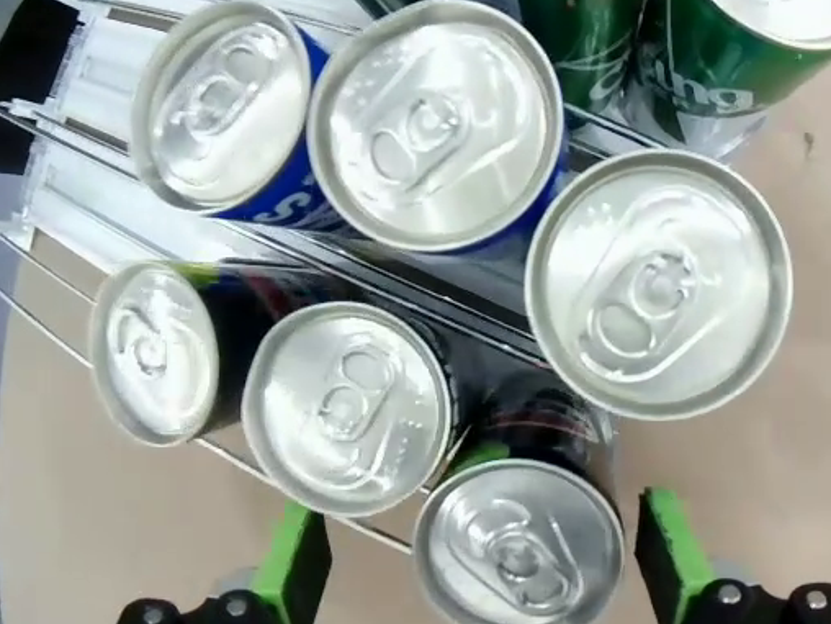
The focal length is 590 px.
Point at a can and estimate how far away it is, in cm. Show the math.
Location: (671, 316)
Edge pixels: (658, 151), (658, 418)
Size in the image = 418 - 151 = 267 px
Actual size ≈ 5.1 cm
Depth = focal length × actual size / size in the image = 590 × 5.1 / 267 = 11.3 cm
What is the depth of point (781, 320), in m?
0.105
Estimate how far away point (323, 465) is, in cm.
14.2
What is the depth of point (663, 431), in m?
0.250
